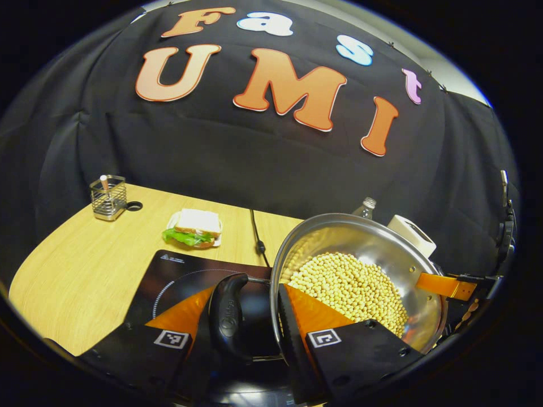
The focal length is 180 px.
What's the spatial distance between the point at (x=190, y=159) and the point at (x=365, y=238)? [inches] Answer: approx. 23.8 inches
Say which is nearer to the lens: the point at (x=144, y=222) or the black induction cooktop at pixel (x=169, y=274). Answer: the black induction cooktop at pixel (x=169, y=274)
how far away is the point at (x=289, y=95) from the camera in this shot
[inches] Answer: approx. 20.6 inches
